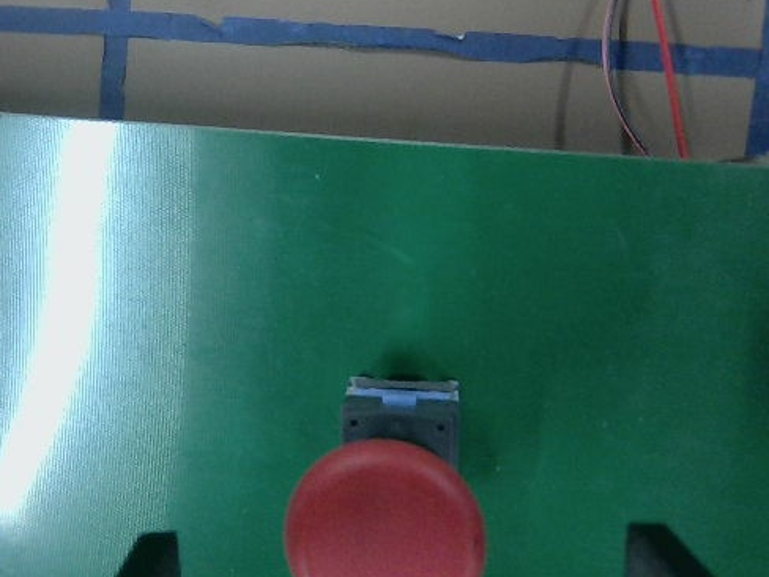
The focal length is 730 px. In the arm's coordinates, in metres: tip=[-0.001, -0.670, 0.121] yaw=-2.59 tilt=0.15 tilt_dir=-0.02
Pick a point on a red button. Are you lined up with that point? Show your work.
Red button: at (383, 527)
Going straight down, the gripper lands at: (398, 536)
Error right in the picture ≈ -0.003 m
Error up in the picture ≈ 0.002 m
Picture right, in the arm's axes = (cos(yaw), sin(yaw)) = (cos(-2.59), sin(-2.59)) = (-0.852, -0.524)
Picture up, in the arm's axes = (-sin(yaw), cos(yaw)) = (0.524, -0.852)
Move = error right × picture right + error up × picture up = -0.003 × (-0.852, -0.524) + 0.002 × (0.524, -0.852) = (0.004, 0.000) m
Goal = tip + move = (-0.001, -0.670) + (0.004, 0.000) = (0.003, -0.670) m
Distance to move = √(0.004² + 0.000²) = 0.004 m
Lined up (within 0.02 m)? 0.004 < 0.02, so yes
